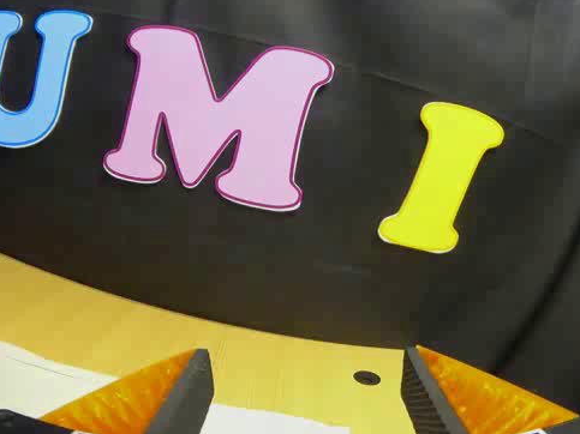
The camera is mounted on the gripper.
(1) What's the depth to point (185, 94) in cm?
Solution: 57.6 centimetres.
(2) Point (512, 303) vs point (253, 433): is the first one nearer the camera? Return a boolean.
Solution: False
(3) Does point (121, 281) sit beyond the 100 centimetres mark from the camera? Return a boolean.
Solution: False
